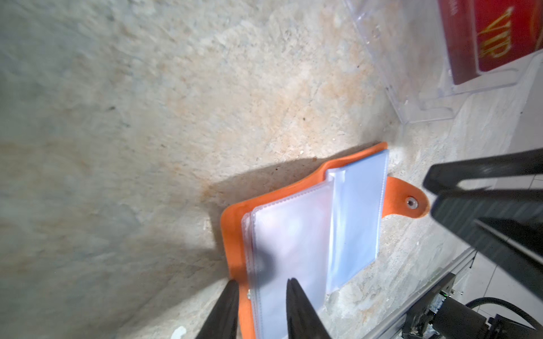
<question>How far away from the viewer does the orange card holder located at (235,234) sit in millimetres? Format: JSON</question>
<answer>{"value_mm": 94}</answer>
<question>With the spot at pixel (152,314) as zero, what's the depth of the spot at pixel (422,125) in millimetres? Format: JSON</question>
<answer>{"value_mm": 96}</answer>
<question>What depth does the camera see the spot at pixel (88,113) at in millimetres? Format: JSON</question>
<answer>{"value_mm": 61}</answer>
<question>which is nearer, the spot at pixel (74,137) or the spot at pixel (292,173)
Format: JSON</question>
<answer>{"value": "spot at pixel (74,137)"}</answer>
<question>Which one is less deep in the scene, the spot at pixel (414,320) or the spot at pixel (314,281)? Format: JSON</question>
<answer>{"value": "spot at pixel (314,281)"}</answer>
<question>The spot at pixel (88,113) is how far from the orange card holder located at (235,234) in millimetres? Format: JSON</question>
<answer>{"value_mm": 71}</answer>
<question>What's the 3D distance the spot at pixel (422,125) to the spot at pixel (314,281) in millimetres? Format: JSON</question>
<answer>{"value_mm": 175}</answer>
